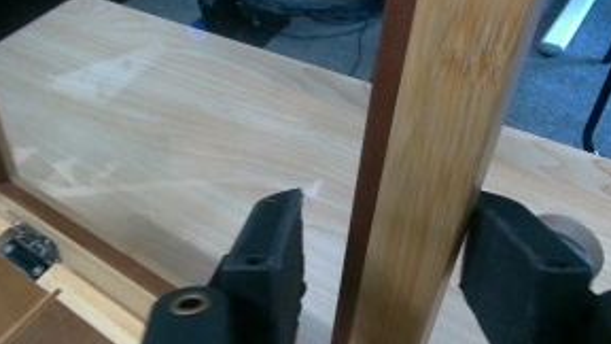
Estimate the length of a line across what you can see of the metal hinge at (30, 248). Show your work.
Actual size: about 1.7 cm
Endpoints: (18, 265), (41, 234)
Apparent size = sqrt((41 - 18)^2 + (265 - 234)^2) = 39 px
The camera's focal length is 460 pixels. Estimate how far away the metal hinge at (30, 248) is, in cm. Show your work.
Distance = focal length * actual size / apparent size = 460 * 1.7 / 39 = 20.1 cm
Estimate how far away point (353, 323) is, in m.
0.106
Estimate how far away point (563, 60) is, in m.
1.265
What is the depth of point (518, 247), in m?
0.078
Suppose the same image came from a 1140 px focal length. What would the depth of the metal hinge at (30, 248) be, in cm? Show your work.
Distance = focal length * actual size / apparent size = 1140 * 1.7 / 39 = 49.7 cm
